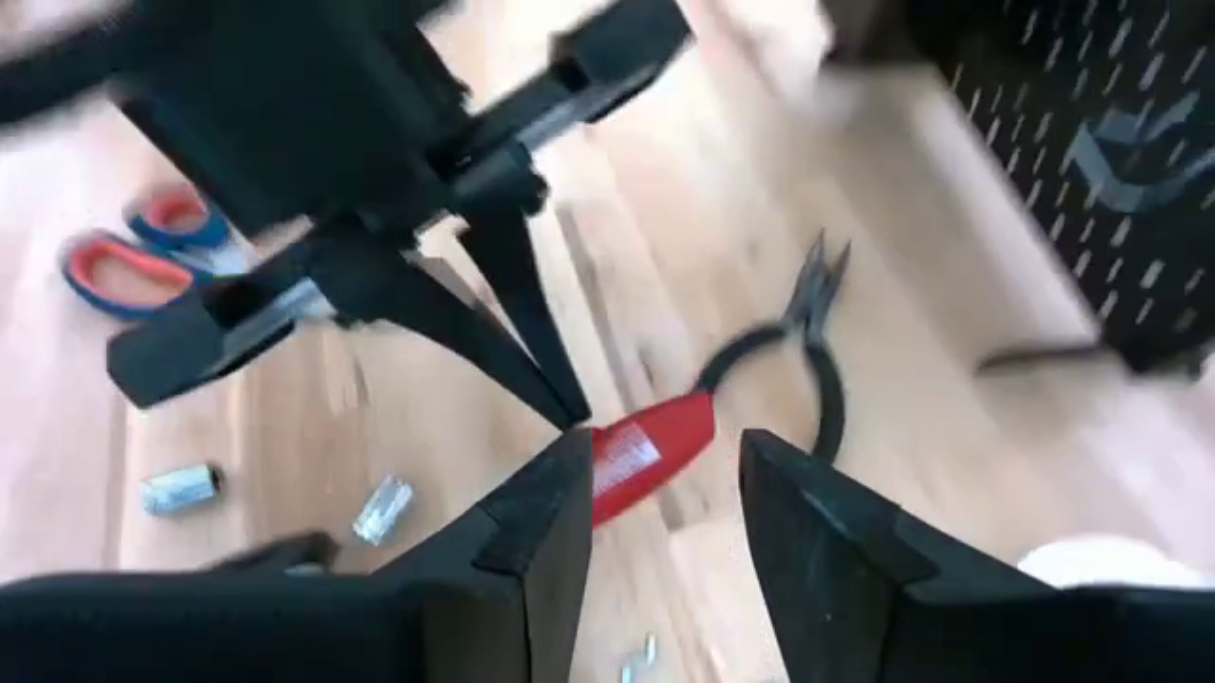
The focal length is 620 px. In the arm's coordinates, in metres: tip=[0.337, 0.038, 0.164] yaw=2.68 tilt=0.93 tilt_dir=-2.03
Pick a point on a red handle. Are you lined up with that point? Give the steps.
Red handle: pixel (648, 446)
Going straight down, the gripper lands at: (634, 612)
Gap right in the image ≈ 0.001 m
Gap up in the image ≈ 0.028 m
Image right, in the arm's axes = (cos(yaw), sin(yaw)) = (cos(2.68), sin(2.68)) = (-0.895, 0.445)
Image up, in the arm's axes = (-sin(yaw), cos(yaw)) = (-0.445, -0.895)
Move = gap right × image right + gap up × image up = 0.001 × (-0.895, 0.445) + 0.028 × (-0.445, -0.895) = (-0.013, -0.025) m
New position = tip + move = (0.337, 0.038) + (-0.013, -0.025) = (0.324, 0.013) m
Distance to move = √((-0.013)² + (-0.025)²) = 0.028 m
Lined up (within 0.02 m)? 0.028 ≥ 0.02, so no
